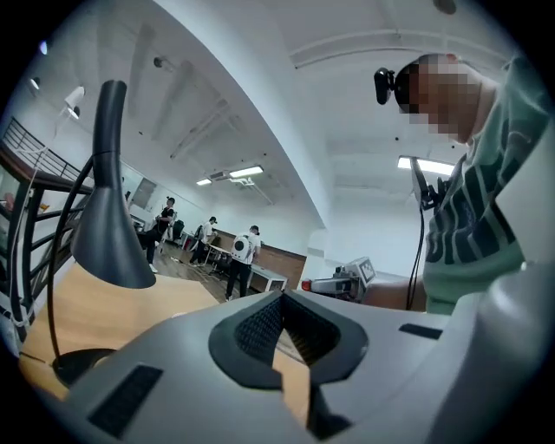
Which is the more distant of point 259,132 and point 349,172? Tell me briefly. Of point 259,132 and point 349,172, the camera is farther from point 349,172.
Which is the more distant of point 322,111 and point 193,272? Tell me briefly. Of point 322,111 and point 193,272, the camera is farther from point 193,272.
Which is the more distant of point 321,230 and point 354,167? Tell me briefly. Of point 321,230 and point 354,167, the camera is farther from point 321,230.
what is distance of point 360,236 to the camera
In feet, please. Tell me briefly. The distance from the camera to point 360,236 is 8.8 feet.
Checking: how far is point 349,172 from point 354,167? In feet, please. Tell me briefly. The segment joining point 349,172 and point 354,167 has a length of 0.5 feet.
